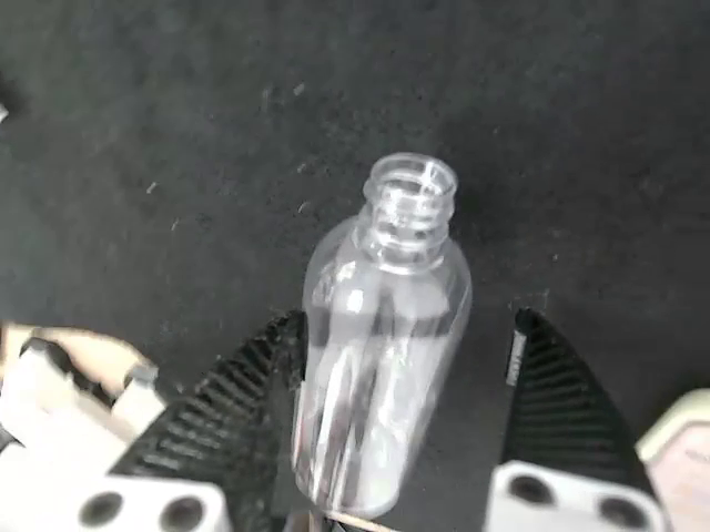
Input: Estimate the camera's range to pixel (702, 381).
[a] 14.2 centimeters
[b] 31.8 centimeters
[c] 21.2 centimeters
Output: [a] 14.2 centimeters
Input: Estimate the camera's range to pixel (536, 31).
[a] 16.4 centimeters
[b] 10.3 centimeters
[c] 26.3 centimeters
Output: [b] 10.3 centimeters
Input: Estimate the camera's range to pixel (184, 442).
[a] 4.9 centimeters
[b] 8.9 centimeters
Output: [b] 8.9 centimeters
Input: Estimate the camera's range to pixel (149, 388).
[a] 22.2 centimeters
[b] 12.0 centimeters
Output: [a] 22.2 centimeters
